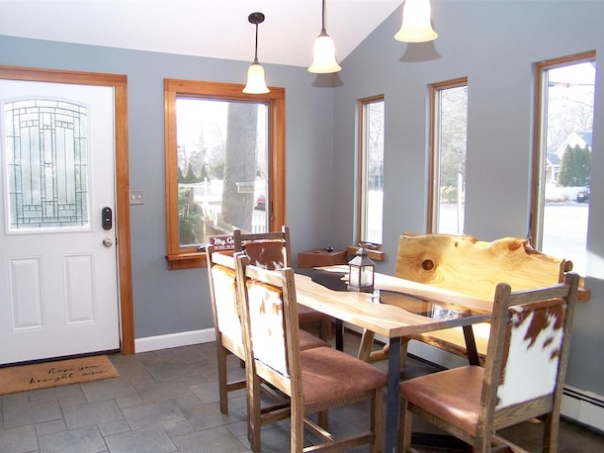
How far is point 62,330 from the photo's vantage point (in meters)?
3.90

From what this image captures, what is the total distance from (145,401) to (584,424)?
2.47 meters

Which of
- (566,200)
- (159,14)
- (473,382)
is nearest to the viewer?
(473,382)

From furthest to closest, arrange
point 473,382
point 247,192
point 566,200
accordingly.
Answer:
point 247,192 → point 566,200 → point 473,382

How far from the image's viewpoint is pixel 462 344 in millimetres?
2799

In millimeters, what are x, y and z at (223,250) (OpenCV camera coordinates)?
(-641, 199, 4394)

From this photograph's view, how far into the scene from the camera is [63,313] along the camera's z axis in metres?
3.89

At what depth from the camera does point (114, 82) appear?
389 centimetres

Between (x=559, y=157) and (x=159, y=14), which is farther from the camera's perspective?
(x=159, y=14)

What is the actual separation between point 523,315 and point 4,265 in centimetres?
336

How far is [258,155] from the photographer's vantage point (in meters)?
4.56

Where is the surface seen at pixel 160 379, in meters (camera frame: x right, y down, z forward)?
(-0.94, 1.02, 3.56)

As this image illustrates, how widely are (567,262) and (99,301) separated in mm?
3160

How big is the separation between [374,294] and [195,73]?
2.47 meters

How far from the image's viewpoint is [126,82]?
392 centimetres

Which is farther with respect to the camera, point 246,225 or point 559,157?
point 246,225

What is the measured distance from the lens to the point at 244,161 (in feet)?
14.7

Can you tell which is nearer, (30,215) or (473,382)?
(473,382)

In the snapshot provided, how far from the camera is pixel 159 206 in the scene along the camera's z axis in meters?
4.10

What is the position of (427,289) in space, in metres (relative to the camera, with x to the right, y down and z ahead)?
(0.66, 0.33, 2.80)

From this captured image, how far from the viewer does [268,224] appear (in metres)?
4.63

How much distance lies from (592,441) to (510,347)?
4.34 feet

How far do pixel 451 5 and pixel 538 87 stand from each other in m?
0.88
